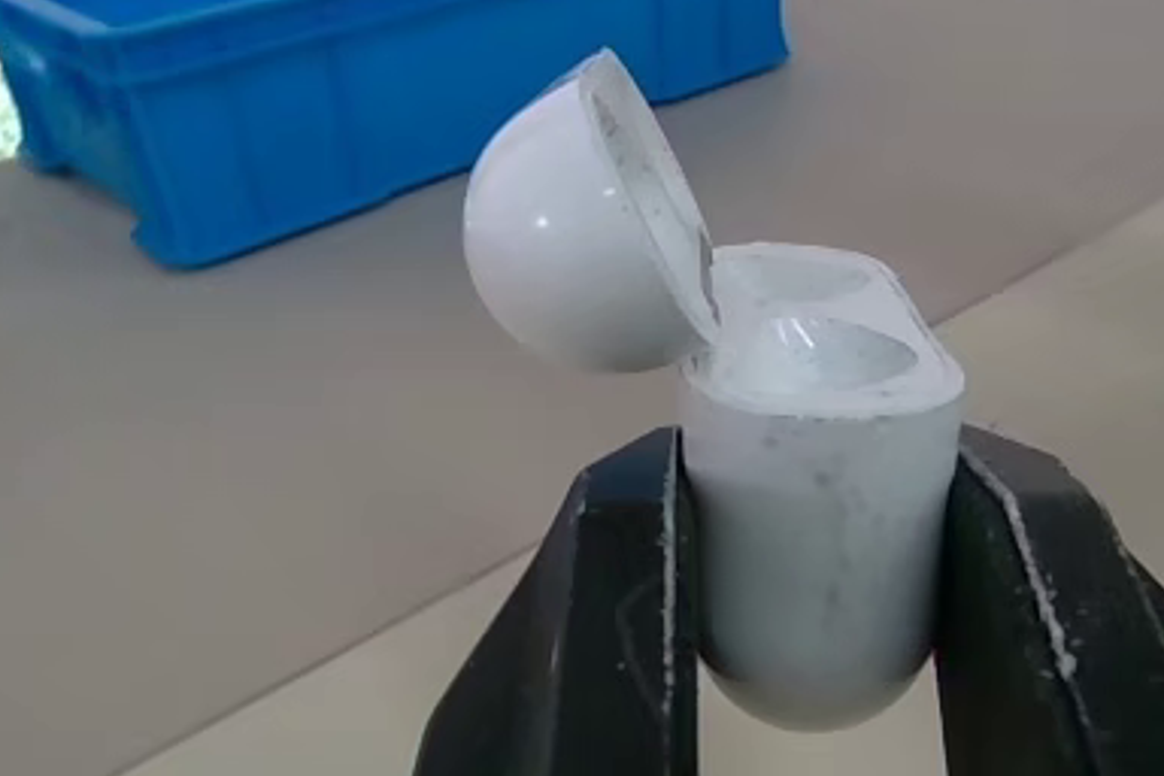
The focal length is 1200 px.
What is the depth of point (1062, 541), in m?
0.074
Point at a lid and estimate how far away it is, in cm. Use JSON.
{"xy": [586, 247], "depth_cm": 7.8}
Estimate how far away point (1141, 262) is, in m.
0.351
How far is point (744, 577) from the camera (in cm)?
8.2
